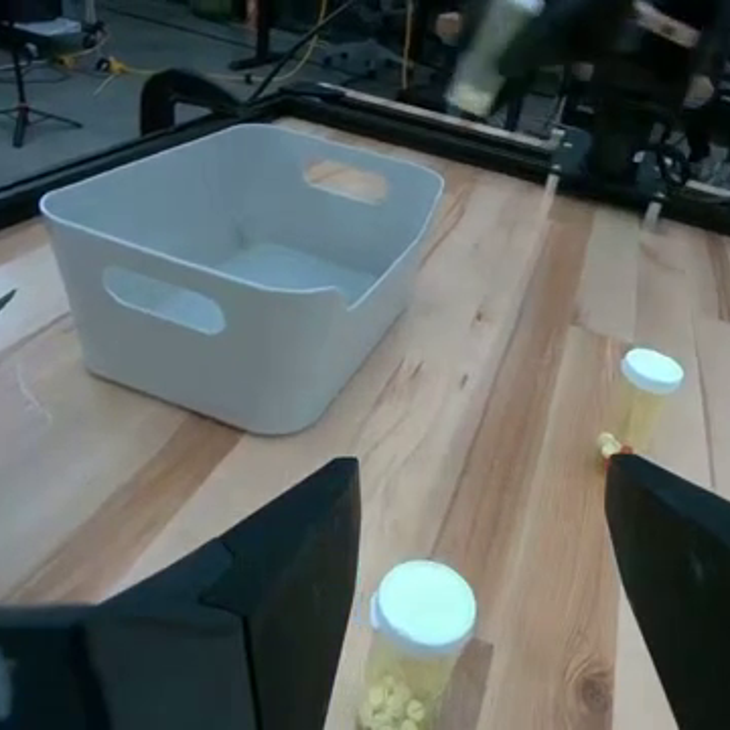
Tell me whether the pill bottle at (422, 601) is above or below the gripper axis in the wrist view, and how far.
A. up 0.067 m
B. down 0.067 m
B
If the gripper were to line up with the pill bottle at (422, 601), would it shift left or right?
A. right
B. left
B
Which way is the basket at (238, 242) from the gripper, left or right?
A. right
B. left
B
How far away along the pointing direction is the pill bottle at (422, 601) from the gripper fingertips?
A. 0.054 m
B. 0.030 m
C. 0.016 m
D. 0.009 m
A
